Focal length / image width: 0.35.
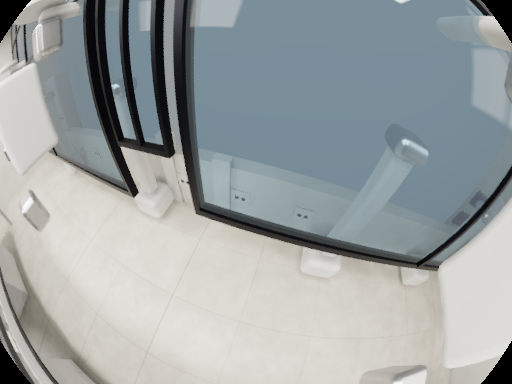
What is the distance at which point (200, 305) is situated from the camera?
0.995m

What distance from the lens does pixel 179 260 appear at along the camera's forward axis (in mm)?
1198

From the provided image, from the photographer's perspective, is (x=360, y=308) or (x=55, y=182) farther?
(x=55, y=182)

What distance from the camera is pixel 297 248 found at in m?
1.391

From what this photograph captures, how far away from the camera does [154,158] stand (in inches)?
51.05

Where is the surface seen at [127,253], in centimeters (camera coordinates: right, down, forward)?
(-105.5, 50.5, 113.9)

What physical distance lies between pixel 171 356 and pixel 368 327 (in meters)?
1.435

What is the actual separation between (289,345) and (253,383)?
0.362 m

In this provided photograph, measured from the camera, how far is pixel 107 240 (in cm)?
116.5

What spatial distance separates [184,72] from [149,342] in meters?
1.461

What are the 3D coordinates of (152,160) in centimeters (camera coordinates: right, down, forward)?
(-87.7, -26.7, 132.1)

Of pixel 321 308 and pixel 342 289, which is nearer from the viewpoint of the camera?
pixel 321 308

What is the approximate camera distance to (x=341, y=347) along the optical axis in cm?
82.1

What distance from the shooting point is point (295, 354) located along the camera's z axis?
806mm

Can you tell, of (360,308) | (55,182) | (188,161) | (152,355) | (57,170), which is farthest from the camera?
(57,170)

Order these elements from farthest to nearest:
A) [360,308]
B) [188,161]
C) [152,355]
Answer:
[360,308] > [152,355] > [188,161]

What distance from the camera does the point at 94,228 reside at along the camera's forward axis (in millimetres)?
1203

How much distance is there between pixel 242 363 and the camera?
0.747 metres

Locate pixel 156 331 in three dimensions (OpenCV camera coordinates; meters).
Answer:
(-0.662, 0.928, 0.797)

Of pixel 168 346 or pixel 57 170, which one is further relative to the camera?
pixel 57 170

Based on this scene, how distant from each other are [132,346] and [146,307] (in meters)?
0.337

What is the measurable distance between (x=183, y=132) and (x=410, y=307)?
2171 millimetres

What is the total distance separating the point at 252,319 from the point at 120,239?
1258 mm
